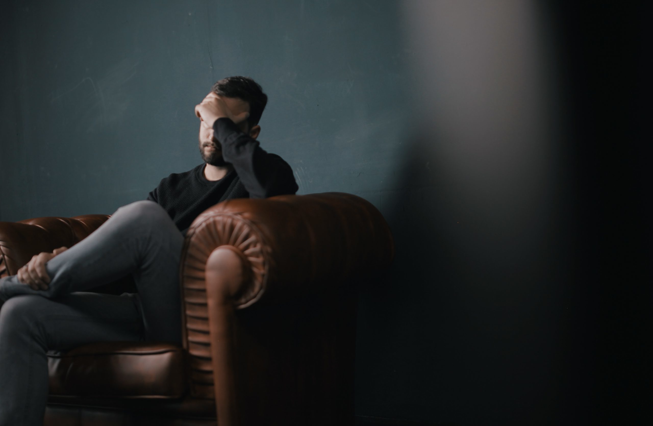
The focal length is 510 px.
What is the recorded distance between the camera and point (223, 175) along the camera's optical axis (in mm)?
1624

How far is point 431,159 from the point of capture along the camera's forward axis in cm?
162

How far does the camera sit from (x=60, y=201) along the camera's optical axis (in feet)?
7.53

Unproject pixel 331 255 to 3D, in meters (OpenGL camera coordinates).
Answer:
(0.01, -0.10, -1.15)

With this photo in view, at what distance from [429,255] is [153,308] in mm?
874

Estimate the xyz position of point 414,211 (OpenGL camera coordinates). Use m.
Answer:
(0.29, 0.01, -1.65)

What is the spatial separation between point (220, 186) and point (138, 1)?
1088 mm

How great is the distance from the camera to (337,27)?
1.74 metres

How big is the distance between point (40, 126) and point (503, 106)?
203cm

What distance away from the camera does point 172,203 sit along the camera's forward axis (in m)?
1.63

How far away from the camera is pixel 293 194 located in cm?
134

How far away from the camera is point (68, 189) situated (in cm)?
228

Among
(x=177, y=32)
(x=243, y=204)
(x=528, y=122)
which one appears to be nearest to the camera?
(x=243, y=204)

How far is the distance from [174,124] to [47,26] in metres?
0.87

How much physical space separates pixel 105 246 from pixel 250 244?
1.16 ft

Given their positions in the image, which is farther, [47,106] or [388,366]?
[47,106]

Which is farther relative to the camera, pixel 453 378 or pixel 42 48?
pixel 42 48

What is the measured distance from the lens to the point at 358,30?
1709 millimetres

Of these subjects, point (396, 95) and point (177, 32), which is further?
point (177, 32)

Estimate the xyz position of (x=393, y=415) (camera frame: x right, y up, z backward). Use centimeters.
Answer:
(22, -67, -167)

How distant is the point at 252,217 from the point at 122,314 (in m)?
0.50

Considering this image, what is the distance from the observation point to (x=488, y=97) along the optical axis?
1.56 meters

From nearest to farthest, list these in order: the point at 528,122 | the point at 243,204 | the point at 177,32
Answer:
the point at 243,204 < the point at 528,122 < the point at 177,32
